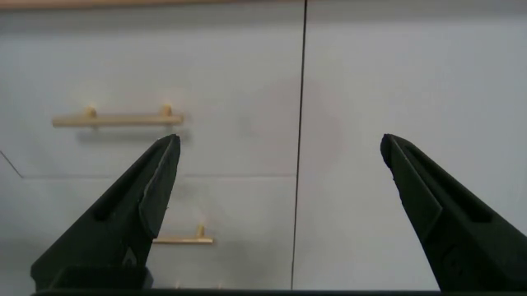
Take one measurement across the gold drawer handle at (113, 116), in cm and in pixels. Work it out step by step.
Actual size ≈ 14.2 cm
Edge pixels: (52, 118), (180, 114)
Apparent size = √((180 − 52)² + (118 − 114)²) = 128 px
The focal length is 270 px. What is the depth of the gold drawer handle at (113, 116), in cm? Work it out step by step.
Depth = focal length × actual size / apparent size = 270 × 14.2 / 128 = 30.0 cm
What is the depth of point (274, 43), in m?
0.264
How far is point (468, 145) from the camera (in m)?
0.352
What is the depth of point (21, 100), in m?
0.314
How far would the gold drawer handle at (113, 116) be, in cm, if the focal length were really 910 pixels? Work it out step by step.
Depth = focal length × actual size / apparent size = 910 × 14.2 / 128 = 101.0 cm
